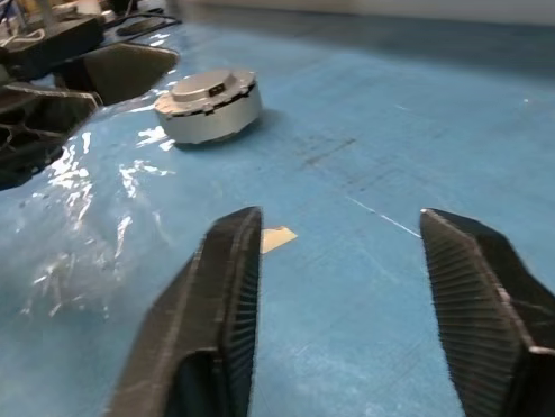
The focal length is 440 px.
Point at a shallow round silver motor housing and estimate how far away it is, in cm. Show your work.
Location: (210, 106)
Endpoints: (159, 119), (259, 94)
Apparent size = sqrt((259 - 159)^2 + (119 - 94)^2) = 103 px
Real size ≈ 8.7 cm
Depth = focal length * real size / apparent size = 440 * 8.7 / 103 = 37.2 cm
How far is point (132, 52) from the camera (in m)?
0.204
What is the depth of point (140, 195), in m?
0.323
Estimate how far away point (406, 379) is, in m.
0.166
